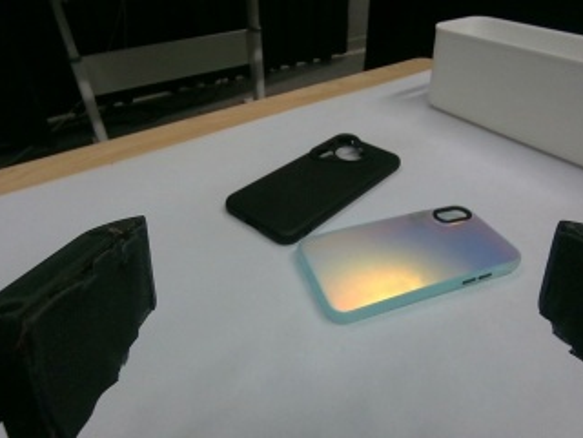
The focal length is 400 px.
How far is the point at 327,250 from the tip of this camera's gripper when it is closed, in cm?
16.7

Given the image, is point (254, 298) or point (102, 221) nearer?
point (254, 298)

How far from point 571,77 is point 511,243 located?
18.7 centimetres

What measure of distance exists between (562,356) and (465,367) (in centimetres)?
5.9

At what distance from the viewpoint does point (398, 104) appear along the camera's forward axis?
50.5 cm

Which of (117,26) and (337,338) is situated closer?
(337,338)

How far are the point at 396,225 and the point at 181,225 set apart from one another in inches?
6.62

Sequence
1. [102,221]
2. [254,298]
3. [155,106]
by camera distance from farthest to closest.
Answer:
1. [155,106]
2. [102,221]
3. [254,298]

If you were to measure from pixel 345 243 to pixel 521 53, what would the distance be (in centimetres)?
27.5

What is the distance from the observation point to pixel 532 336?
9.02 inches

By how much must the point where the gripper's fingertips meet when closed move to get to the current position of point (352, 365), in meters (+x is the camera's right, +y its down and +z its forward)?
(0.019, 0.074, 0.105)

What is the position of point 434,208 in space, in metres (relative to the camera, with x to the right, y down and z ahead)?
(0.116, -0.008, 0.314)

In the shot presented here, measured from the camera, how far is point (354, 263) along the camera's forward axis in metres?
0.27

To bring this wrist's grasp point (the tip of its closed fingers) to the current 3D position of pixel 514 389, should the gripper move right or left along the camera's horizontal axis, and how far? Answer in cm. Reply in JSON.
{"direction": "right", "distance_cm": 10.4}

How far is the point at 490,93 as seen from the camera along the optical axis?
419 millimetres

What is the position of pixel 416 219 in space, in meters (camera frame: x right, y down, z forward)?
(0.097, 0.001, 0.303)

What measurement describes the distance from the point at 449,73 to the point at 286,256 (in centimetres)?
31.7

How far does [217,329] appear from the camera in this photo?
0.24 m

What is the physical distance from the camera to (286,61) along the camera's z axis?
2.53 meters

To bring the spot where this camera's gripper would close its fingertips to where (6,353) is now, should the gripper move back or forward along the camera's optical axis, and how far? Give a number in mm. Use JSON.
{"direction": "back", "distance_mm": 56}

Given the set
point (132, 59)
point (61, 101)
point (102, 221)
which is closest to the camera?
point (102, 221)

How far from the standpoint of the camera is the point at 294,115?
0.48 metres

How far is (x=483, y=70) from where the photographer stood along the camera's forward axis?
1.360ft

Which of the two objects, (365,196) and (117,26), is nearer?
(365,196)

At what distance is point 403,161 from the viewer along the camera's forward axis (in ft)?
1.28

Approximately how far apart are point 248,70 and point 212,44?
57.1 centimetres

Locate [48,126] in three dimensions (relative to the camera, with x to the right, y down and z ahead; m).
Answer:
(-0.899, -0.341, 1.499)
